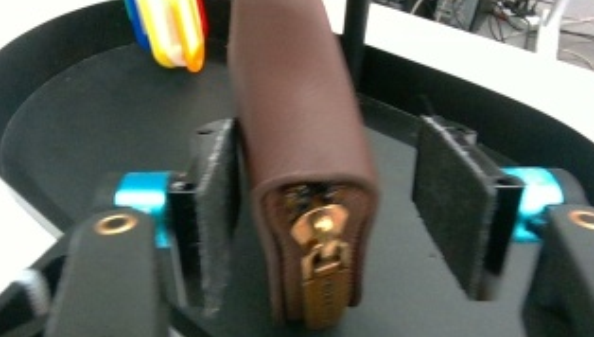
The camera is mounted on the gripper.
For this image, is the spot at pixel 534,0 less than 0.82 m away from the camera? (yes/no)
no
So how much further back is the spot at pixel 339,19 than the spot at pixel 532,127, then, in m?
0.127
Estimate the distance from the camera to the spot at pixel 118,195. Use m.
0.078
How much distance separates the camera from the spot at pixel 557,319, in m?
0.066
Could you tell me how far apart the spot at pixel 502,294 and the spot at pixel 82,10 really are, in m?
0.250
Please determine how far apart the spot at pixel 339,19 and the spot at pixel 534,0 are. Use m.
1.721
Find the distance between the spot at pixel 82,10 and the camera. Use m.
0.230
